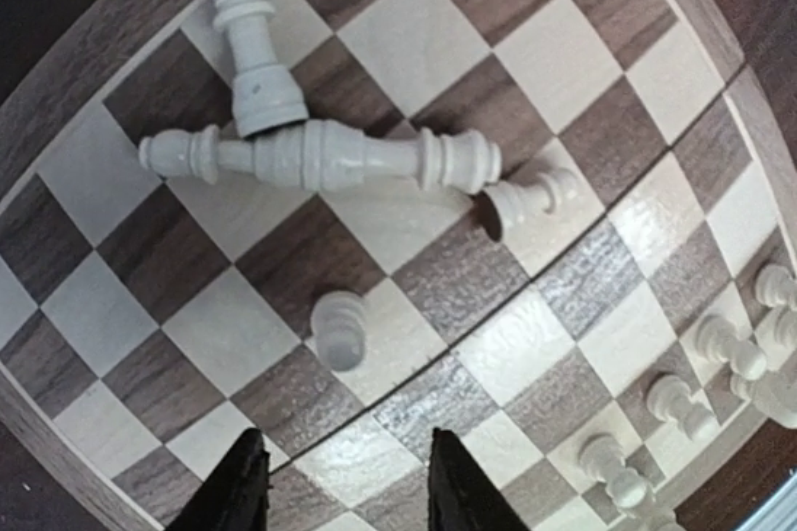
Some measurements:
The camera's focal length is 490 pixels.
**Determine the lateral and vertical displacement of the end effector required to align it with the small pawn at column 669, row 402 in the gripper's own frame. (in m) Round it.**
right by 0.11 m; down by 0.03 m

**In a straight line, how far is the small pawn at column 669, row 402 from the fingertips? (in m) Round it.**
0.12 m

